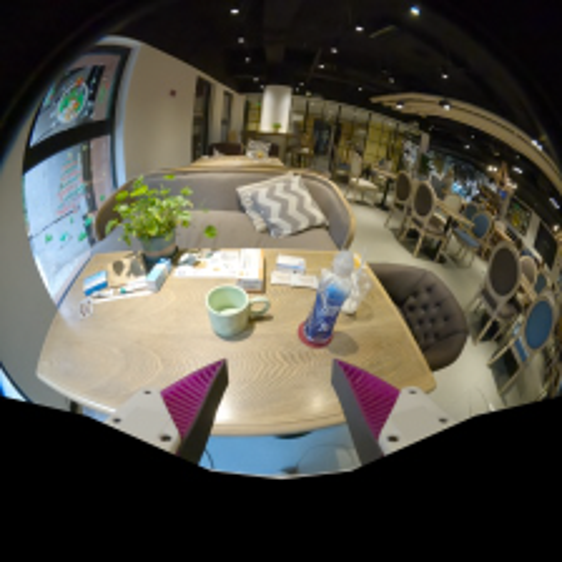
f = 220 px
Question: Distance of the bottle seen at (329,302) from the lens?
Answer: 43 centimeters, roughly.

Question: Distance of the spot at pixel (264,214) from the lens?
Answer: 139 centimeters, roughly.

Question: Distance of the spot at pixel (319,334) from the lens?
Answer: 50 centimeters, roughly.

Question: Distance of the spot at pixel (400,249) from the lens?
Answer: 262 centimeters, roughly.

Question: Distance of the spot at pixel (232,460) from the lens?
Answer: 75 centimeters, roughly.

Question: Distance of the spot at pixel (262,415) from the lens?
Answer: 37 centimeters, roughly.

